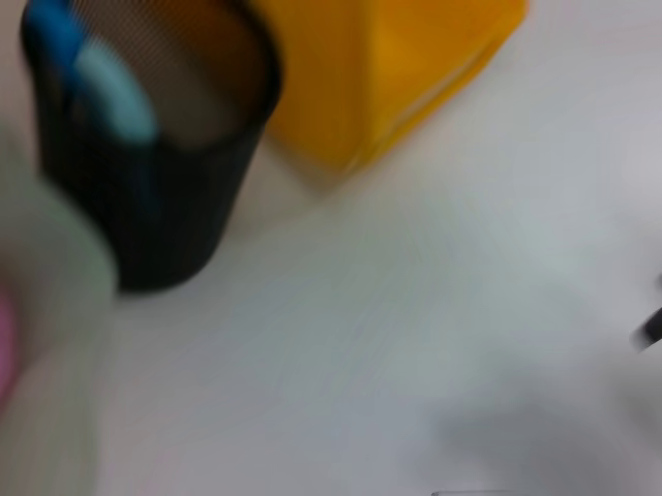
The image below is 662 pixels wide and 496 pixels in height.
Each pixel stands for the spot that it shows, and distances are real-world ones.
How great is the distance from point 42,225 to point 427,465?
7.76 inches

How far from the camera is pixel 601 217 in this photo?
1.364 feet

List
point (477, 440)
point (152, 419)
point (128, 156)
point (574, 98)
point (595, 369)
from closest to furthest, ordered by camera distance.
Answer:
point (128, 156) → point (152, 419) → point (477, 440) → point (595, 369) → point (574, 98)

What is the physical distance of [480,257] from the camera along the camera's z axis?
0.366 meters

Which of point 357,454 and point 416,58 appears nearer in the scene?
point 357,454

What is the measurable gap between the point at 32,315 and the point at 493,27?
0.275 metres

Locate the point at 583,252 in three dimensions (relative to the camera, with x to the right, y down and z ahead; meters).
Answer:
(0.162, 0.001, 0.396)

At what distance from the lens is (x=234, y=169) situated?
23.1 centimetres

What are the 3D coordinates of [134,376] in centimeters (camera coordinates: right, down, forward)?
(-8.0, 5.4, 26.9)

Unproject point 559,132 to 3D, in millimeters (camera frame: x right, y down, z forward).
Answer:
(163, -82, 441)

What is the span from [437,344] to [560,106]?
22.7cm

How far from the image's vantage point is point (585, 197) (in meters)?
0.420

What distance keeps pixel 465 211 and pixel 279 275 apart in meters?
0.130

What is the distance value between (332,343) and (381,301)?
0.126 ft

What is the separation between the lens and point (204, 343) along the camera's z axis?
28.6 centimetres

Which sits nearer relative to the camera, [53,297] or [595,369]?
[53,297]

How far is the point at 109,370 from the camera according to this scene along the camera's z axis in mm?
267

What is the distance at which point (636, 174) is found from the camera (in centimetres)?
44.9

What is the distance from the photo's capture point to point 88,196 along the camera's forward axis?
22.8 centimetres

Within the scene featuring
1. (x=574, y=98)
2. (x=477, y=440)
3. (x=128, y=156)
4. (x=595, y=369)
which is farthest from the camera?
(x=574, y=98)

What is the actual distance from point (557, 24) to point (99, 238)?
410mm

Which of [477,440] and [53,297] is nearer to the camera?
[53,297]

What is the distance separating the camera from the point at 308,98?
28.6 centimetres
